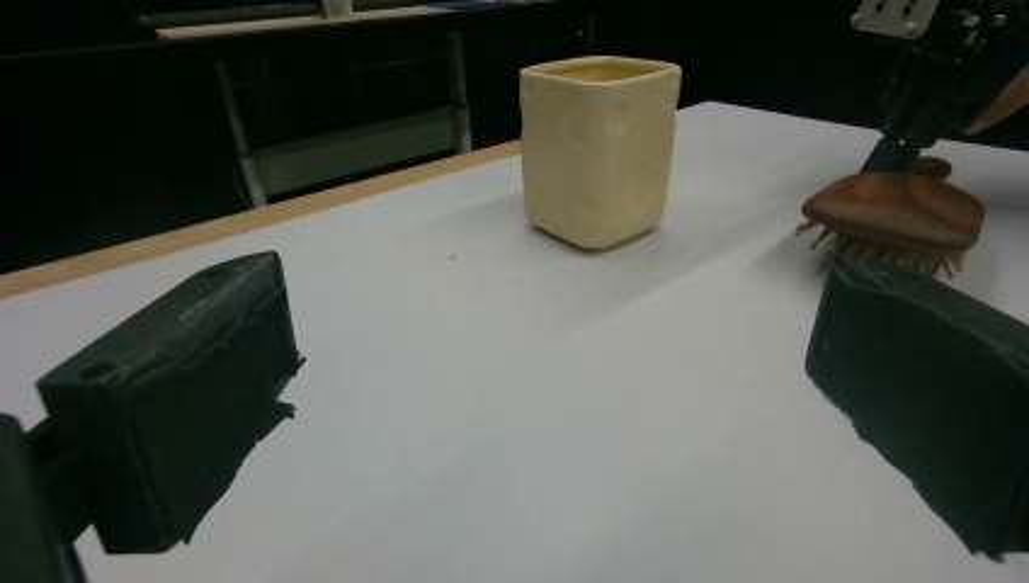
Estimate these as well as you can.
Query: What would you say the width of the cup is? (Unit: centimeters) Tell me briefly.
Result: About 9.6 centimeters across.
Query: Estimate how far from the lens the hairbrush is. (Unit: centimeters) Answer in a sentence.
Result: It's about 29.5 centimeters away.
Query: What depth does the camera see the cup at? (Unit: centimeters) Tell me briefly.
Result: Estimated at 30.8 centimeters.
